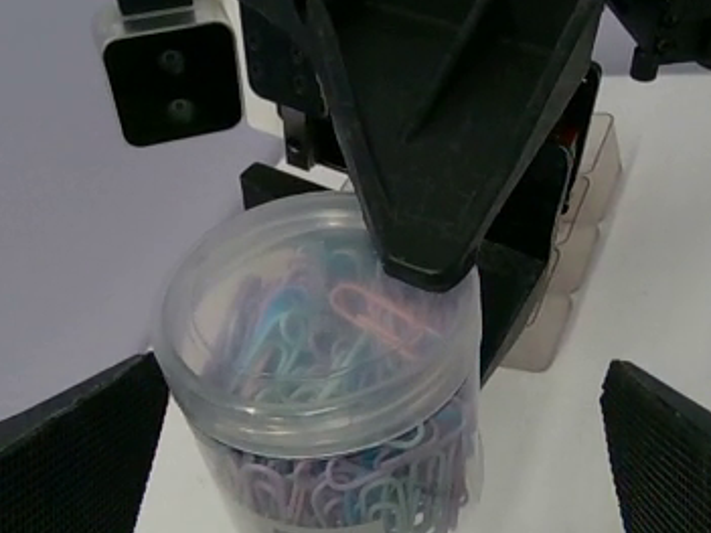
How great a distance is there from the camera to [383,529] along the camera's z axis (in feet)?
0.479

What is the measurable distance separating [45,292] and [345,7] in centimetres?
58.3

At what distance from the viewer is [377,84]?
170 mm

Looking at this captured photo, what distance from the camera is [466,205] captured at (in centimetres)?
14.4

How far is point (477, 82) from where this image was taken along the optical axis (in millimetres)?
167

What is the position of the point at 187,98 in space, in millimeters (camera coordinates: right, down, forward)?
(-55, -55, 266)

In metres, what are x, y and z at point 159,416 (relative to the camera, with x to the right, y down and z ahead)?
(-0.037, 0.029, 0.155)

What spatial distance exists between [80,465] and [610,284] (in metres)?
0.571

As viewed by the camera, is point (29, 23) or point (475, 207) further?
point (29, 23)

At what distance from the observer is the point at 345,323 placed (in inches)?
5.58

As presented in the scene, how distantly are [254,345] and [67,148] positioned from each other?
0.616 m

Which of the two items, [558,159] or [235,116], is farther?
[235,116]

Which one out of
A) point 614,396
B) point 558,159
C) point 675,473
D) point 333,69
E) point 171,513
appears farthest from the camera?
point 171,513

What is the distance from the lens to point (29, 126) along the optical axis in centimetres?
67.0

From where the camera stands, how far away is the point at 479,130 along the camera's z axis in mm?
157

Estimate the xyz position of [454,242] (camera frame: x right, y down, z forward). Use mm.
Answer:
(18, -4, 139)

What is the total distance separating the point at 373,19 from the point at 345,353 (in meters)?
0.087

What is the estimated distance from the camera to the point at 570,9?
0.166 m

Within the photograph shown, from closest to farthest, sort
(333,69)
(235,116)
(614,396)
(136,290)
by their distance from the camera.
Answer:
(614,396) → (333,69) → (235,116) → (136,290)

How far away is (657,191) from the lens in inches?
26.72

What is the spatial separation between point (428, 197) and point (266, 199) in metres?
0.110

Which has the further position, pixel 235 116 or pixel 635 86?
pixel 635 86

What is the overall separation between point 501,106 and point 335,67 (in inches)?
1.44
